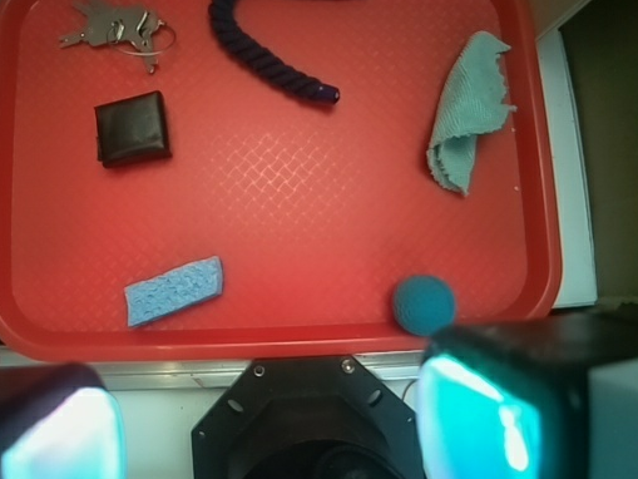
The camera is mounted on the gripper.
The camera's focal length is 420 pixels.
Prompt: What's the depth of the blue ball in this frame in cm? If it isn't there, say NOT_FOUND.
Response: Roughly 28.2 cm.

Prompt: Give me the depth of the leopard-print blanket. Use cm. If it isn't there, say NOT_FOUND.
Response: NOT_FOUND

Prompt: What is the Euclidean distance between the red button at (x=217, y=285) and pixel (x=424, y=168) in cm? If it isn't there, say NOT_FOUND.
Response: NOT_FOUND

